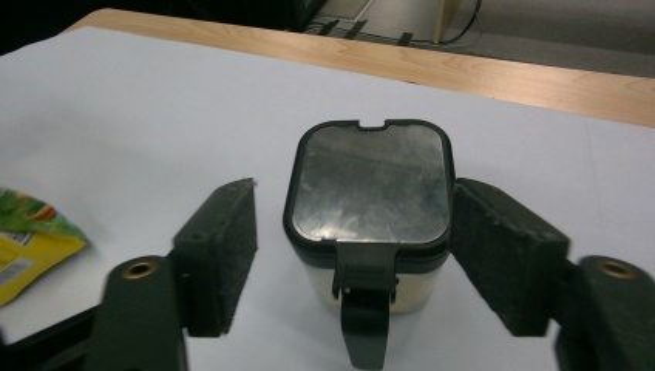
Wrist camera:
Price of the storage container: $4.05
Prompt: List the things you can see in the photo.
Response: Lidded container, gripper fingers, colourful packet, white table, cables

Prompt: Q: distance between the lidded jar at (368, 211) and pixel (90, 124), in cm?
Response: Just about 33.8 cm.

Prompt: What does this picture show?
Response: A robot gripper's two dark fingers are positioned on either side of a container with a dark, rounded-square lid on a white table.

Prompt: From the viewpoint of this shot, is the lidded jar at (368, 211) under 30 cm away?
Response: yes

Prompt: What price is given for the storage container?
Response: The storage container is priced at $4.05.

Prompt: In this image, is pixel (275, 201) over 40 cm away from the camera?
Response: no

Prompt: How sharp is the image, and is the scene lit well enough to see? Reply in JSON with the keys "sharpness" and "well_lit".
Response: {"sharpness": "slightly soft", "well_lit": true}

